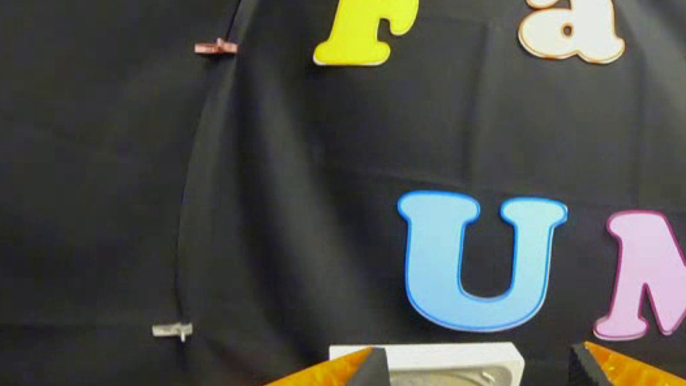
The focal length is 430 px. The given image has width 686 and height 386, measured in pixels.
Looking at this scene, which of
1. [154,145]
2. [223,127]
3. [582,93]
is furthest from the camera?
[223,127]

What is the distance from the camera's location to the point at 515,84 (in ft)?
2.607

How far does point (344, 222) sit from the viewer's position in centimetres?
86.0

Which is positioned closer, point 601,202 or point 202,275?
point 601,202

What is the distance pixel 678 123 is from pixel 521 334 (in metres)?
0.601

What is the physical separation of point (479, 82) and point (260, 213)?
573 millimetres

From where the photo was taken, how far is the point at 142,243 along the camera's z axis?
32.86 inches

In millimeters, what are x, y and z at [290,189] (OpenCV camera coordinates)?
(-115, -6, 896)

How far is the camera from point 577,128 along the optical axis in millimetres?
736

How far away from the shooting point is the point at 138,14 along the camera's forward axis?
29.13 inches

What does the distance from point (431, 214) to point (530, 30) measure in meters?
0.514

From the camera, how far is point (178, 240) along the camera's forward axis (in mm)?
926

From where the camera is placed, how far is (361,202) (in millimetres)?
852

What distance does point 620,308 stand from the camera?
2.145 ft

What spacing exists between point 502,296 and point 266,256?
0.501m

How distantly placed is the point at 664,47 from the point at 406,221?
72.7 centimetres

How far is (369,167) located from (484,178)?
236 mm

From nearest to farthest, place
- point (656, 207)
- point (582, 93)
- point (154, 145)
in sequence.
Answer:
point (656, 207)
point (582, 93)
point (154, 145)

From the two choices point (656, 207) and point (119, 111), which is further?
point (119, 111)

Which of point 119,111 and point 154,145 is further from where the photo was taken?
point 154,145

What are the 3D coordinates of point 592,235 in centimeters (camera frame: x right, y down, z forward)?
(47.6, 10.4, 69.9)

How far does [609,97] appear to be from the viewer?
71.2cm

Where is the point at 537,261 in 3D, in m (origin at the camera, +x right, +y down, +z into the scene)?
(0.368, 0.159, 0.733)
